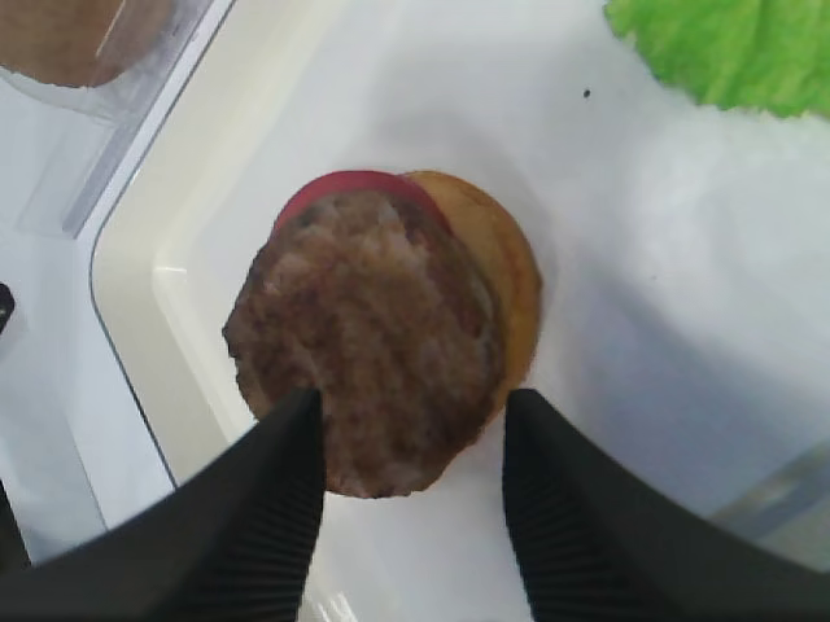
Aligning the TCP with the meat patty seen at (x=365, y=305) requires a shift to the left.
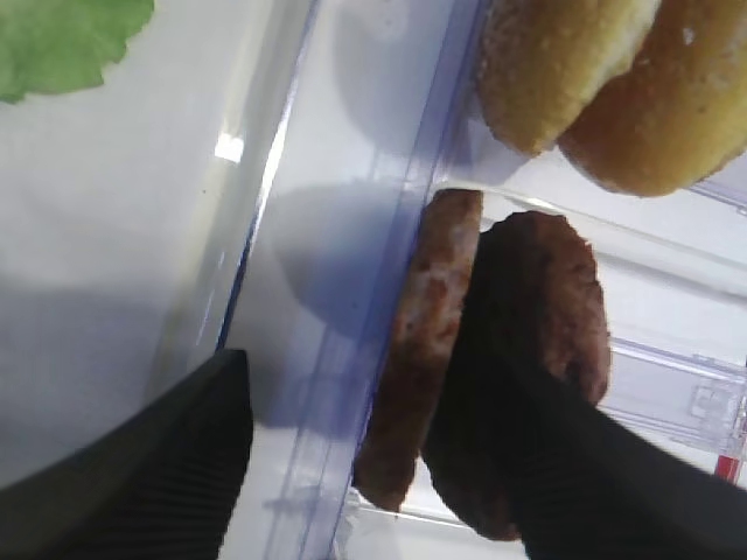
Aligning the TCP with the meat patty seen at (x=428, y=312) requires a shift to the right.
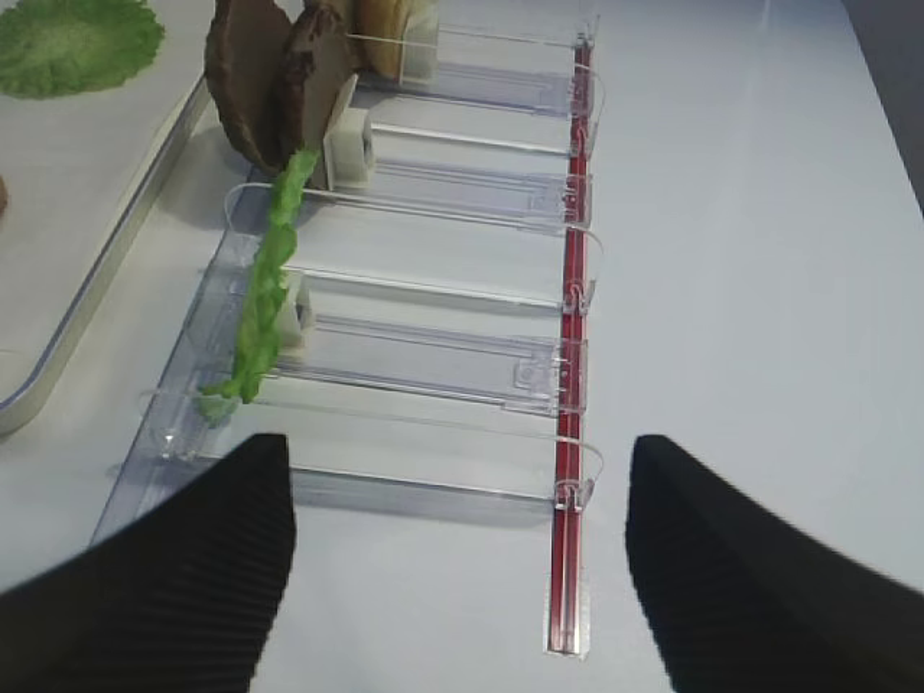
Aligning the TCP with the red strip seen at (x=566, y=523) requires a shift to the right.
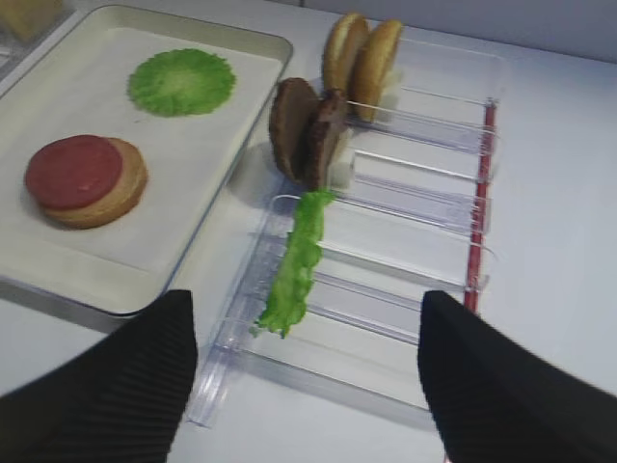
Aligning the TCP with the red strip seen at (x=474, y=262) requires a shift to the right.
